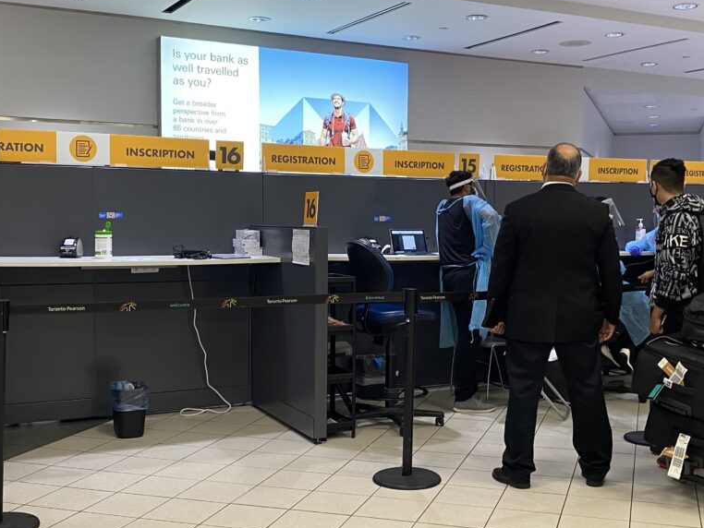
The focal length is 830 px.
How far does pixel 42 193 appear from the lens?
4870 mm

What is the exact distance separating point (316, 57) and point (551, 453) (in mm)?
5433

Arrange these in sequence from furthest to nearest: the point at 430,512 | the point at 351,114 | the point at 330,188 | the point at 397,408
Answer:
the point at 351,114 → the point at 330,188 → the point at 397,408 → the point at 430,512

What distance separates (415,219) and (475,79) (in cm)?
389

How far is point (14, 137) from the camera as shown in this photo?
4.79m

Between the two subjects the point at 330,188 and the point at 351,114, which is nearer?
the point at 330,188

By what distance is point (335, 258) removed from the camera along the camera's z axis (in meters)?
5.23

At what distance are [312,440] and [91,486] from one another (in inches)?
47.7

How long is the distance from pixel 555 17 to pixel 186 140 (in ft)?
13.1

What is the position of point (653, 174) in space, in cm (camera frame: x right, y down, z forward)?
(149, -44, 408)

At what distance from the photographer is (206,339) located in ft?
17.3

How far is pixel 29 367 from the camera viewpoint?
15.7ft

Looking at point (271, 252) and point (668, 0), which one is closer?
point (271, 252)

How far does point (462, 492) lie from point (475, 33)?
575 centimetres

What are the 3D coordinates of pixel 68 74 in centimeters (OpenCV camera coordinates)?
(-254, -170, 750)

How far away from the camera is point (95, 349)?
4948 millimetres

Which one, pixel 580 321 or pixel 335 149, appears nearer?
pixel 580 321

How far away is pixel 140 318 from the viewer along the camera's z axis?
507cm

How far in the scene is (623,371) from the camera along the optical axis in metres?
5.98

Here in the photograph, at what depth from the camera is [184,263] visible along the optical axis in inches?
184

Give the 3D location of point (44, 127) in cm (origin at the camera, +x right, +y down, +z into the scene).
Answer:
(-272, -121, 741)

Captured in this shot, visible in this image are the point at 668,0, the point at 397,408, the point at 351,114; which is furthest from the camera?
the point at 351,114

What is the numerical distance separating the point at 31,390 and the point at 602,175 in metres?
4.68
